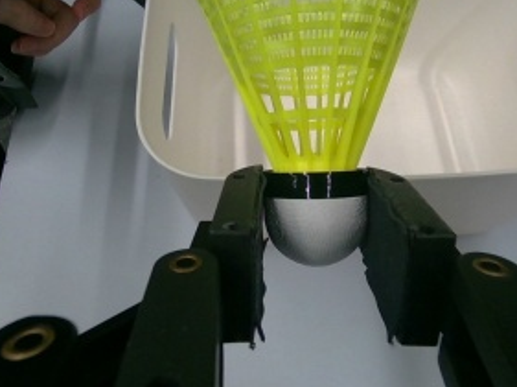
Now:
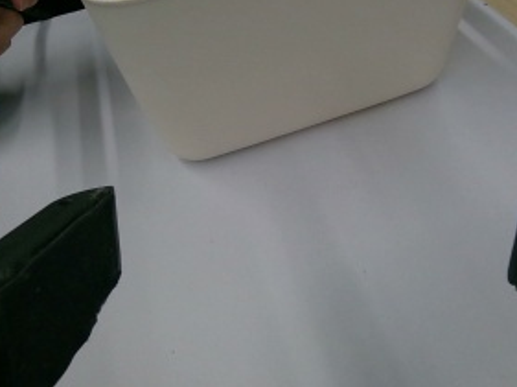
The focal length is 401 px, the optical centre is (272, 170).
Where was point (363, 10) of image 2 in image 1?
[441, 203]
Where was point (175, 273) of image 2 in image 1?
hidden
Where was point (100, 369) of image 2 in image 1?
out of view
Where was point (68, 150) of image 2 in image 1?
[99, 173]
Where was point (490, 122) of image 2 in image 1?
out of view
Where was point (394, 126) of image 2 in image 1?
hidden
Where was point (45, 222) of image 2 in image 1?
on the gripper
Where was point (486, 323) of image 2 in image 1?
out of view
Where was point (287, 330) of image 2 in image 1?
out of view
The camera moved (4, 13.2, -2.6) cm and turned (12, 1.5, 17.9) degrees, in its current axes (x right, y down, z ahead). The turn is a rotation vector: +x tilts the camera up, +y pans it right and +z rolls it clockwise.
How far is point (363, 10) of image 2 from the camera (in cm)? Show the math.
Match in image 1: (441, 203)
Lens distortion: small
Without the rotation = (441, 203) rotated by (-12, -1.5, -17.9) degrees = (448, 234)
Parallax in y = 234 - 10 = 224 px
Pixels from centre = 234 - 170 = 64 px
Depth = (focal length · move down - pixels from centre · move ahead) / parallax = (401 · 13.2 - 64 · (-2.6)) / 224 = (5293.2 - (-166.4)) / 224 = 5459.6 / 224 = 24.4 cm
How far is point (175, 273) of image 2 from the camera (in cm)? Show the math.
Match in image 1: hidden, so can't triangulate
Depth ≈ 26.5 cm
